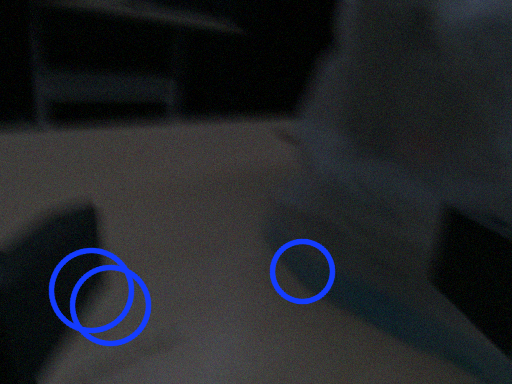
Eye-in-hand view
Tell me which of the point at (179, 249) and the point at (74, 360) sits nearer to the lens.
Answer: point at (74, 360)
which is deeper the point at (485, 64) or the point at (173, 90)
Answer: point at (173, 90)
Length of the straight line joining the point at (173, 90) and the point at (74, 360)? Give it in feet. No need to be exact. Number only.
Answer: 7
